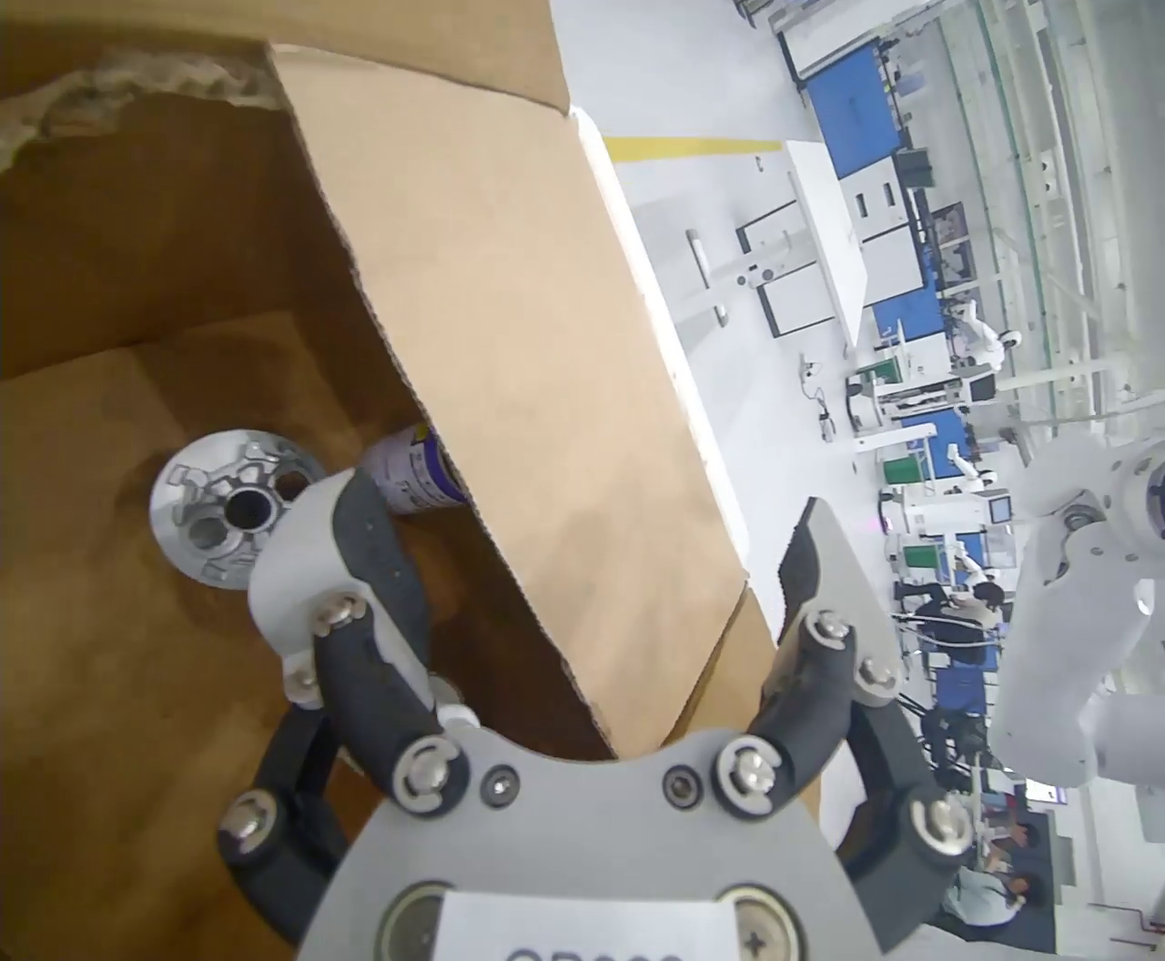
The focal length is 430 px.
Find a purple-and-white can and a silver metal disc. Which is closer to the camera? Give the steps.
Purple-and-white can: at (414, 473), depth ≈ 19.3 cm
Silver metal disc: at (219, 509), depth ≈ 14.8 cm
Comparison: 14.8 < 19.3
Closer to the camera: silver metal disc
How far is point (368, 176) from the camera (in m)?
0.10
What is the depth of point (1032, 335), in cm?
465.7
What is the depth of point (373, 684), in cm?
6.9
